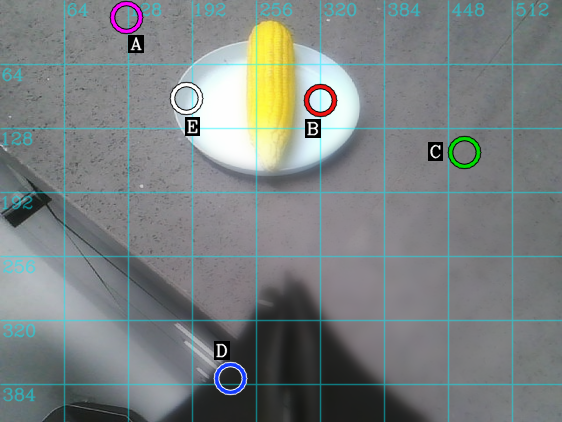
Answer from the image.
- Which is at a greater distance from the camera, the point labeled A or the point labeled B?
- The point labeled A.
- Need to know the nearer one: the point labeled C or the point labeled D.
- The point labeled D.
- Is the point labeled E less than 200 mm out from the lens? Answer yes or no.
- No.
